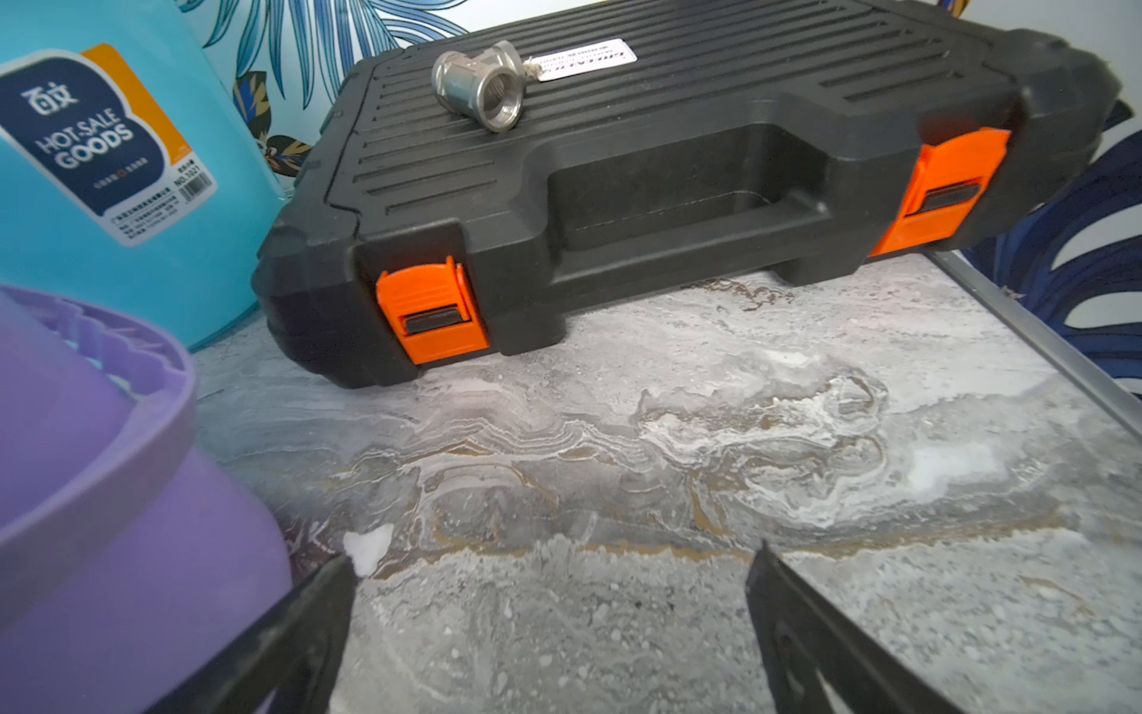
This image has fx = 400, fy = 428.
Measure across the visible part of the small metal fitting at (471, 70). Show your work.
Physical size ≈ 4.8 cm
Edges: (442, 54), (523, 100)
Apparent size = sqrt((523 - 442)^2 + (100 - 54)^2) = 93 px
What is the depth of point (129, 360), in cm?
11.2
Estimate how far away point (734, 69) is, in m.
0.20
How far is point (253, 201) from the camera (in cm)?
24.3
